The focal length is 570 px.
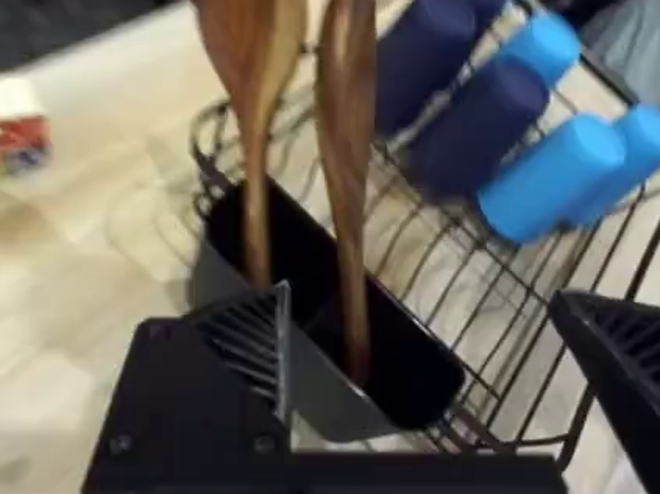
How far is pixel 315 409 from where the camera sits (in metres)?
0.325

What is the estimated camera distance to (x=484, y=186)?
0.517 metres

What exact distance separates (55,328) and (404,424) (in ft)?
0.727

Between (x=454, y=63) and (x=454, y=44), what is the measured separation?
20 mm

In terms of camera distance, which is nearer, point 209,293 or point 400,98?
point 209,293

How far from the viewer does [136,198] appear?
40.9 cm

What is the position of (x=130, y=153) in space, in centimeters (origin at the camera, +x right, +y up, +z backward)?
(-15.2, 7.1, -42.3)

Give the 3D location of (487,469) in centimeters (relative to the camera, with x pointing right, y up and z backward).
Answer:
(2.6, -3.8, -9.7)

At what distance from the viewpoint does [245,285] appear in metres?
0.275

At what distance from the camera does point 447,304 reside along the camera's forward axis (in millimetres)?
484

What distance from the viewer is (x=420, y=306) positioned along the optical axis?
0.472 metres

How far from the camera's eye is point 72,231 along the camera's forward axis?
37.9cm

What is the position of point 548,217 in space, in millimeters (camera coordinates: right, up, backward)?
(182, 25, -489)

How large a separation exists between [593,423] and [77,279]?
426mm

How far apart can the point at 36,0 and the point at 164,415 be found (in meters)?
1.751

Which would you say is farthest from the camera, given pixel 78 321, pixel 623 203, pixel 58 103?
pixel 623 203

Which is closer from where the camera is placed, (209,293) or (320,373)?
(320,373)

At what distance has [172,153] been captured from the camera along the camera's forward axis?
43.9cm

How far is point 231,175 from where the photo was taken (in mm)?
453

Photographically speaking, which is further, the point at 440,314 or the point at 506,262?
the point at 506,262

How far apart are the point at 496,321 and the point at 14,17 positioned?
1.534 metres

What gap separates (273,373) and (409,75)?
375mm

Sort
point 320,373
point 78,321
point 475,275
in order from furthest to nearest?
point 475,275, point 78,321, point 320,373
